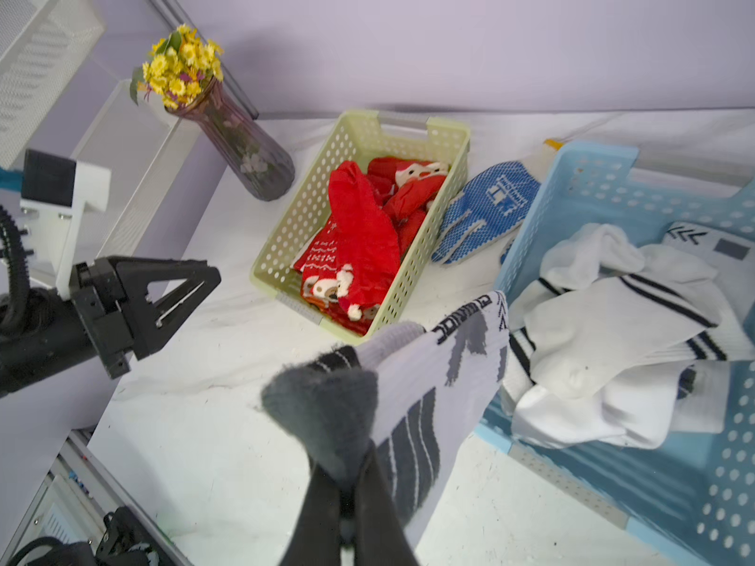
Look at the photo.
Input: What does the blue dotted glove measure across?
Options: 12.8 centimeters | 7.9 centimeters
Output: 7.9 centimeters
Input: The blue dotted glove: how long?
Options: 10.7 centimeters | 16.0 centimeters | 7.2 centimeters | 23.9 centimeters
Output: 16.0 centimeters
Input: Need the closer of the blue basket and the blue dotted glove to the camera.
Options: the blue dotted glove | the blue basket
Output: the blue basket
